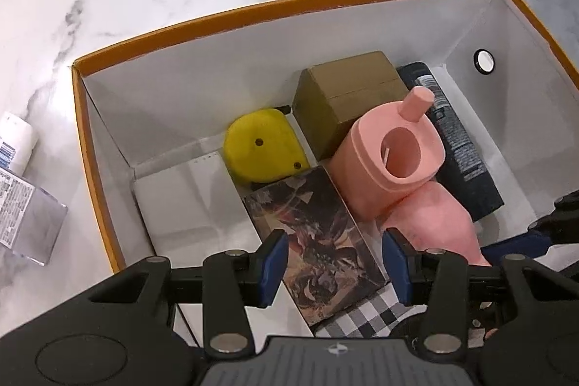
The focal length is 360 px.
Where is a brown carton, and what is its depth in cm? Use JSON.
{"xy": [350, 99], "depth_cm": 22.3}
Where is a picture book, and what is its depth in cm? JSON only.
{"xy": [321, 235], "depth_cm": 21.7}
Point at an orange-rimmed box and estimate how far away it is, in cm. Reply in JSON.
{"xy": [287, 9], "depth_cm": 17.2}
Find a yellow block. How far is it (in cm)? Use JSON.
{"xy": [262, 145], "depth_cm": 23.6}
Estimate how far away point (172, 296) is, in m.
0.088
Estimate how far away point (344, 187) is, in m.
0.220
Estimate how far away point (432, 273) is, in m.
0.104
